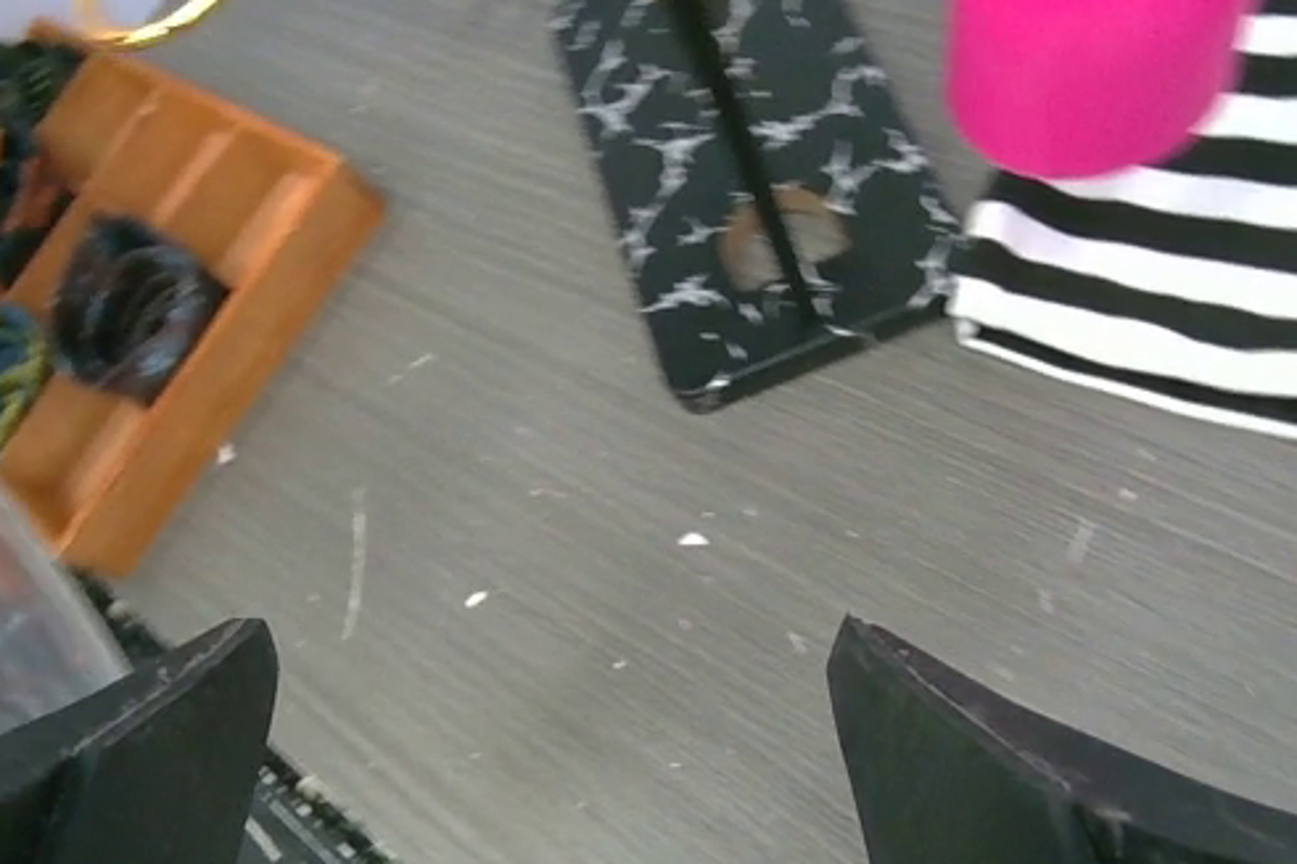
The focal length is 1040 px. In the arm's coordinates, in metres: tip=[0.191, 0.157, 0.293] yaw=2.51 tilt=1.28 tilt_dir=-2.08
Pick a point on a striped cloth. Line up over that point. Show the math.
Striped cloth: at (1232, 284)
Where the gripper would land: (843, 818)
Gap right in the picture: about 0.167 m
Gap up in the picture: about 0.185 m
Picture right, in the arm's axes = (cos(yaw), sin(yaw)) = (cos(2.51), sin(2.51)) = (-0.807, 0.590)
Picture up, in the arm's axes = (-sin(yaw), cos(yaw)) = (-0.590, -0.807)
Move = gap right * picture right + gap up * picture up = 0.167 * (-0.807, 0.590) + 0.185 * (-0.590, -0.807) = (-0.244, -0.051) m
Goal = tip + move = (0.191, 0.157) + (-0.244, -0.051) = (-0.053, 0.106) m
Distance to move = sqrt((-0.244)^2 + (-0.051)^2) = 0.249 m
Lined up before the move (within 0.02 m)? 0.249 >= 0.02, so no
